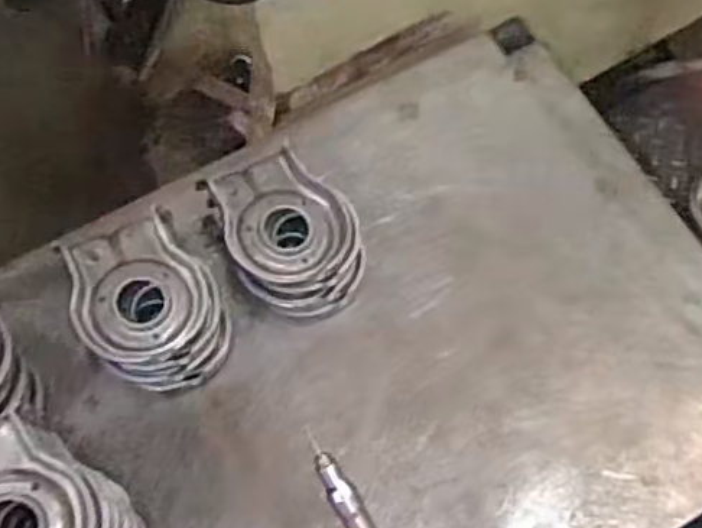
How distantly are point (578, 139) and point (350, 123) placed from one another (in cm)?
22.6

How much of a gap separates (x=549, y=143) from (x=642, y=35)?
523mm

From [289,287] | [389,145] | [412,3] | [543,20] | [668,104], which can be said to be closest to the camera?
[289,287]

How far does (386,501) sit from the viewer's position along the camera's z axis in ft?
2.27

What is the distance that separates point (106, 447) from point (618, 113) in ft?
3.28

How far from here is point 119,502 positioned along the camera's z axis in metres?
0.64

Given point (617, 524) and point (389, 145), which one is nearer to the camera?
point (617, 524)

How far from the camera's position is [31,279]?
0.82m

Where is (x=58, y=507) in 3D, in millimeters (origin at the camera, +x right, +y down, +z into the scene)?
(-203, 171, 605)

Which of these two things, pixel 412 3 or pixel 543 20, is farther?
pixel 543 20

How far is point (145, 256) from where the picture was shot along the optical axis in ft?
2.46

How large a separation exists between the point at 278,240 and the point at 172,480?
0.22 m

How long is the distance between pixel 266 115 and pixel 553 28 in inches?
17.80

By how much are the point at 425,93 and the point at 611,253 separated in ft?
0.82

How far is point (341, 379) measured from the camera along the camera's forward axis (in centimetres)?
74.6

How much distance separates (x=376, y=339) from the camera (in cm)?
75.7

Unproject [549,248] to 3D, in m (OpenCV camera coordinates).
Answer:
(0.184, -0.015, 0.763)

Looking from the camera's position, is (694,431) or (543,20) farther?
(543,20)

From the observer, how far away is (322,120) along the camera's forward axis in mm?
869

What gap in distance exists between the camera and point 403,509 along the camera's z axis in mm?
684

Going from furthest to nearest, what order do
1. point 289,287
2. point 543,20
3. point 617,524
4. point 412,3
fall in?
point 543,20 → point 412,3 → point 289,287 → point 617,524

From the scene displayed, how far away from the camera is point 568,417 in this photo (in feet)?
2.33

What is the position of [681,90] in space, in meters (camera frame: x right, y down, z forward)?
(0.535, -0.281, 1.328)
